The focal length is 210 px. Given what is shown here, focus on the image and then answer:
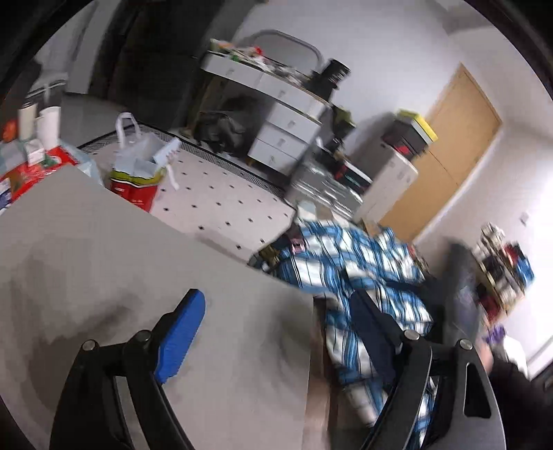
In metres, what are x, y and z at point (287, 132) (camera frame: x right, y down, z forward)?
(0.063, -0.700, 1.306)

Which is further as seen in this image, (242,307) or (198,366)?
(242,307)

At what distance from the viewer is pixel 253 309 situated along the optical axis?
0.724 feet

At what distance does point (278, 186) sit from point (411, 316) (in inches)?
51.23

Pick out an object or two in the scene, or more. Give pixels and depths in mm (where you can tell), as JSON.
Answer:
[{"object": "dotted floor", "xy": [221, 208], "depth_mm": 1061}, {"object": "shirt", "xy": [349, 263]}]

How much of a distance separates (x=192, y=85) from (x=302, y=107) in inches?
32.02

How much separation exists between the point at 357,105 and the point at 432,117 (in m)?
0.793

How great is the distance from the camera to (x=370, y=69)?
49.22 inches

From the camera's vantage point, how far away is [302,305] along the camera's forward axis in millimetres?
262

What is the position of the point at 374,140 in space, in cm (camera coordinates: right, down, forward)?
(84.5, -84.0, 159.1)

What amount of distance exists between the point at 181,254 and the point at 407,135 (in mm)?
1670

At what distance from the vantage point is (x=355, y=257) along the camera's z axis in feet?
1.628

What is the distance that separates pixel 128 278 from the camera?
16.4 cm

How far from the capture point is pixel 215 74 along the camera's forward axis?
3.485 feet

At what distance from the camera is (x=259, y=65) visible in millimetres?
1059

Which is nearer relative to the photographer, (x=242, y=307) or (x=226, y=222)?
(x=242, y=307)

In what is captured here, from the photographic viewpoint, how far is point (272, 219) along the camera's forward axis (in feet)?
3.997

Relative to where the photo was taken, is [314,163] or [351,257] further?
[314,163]
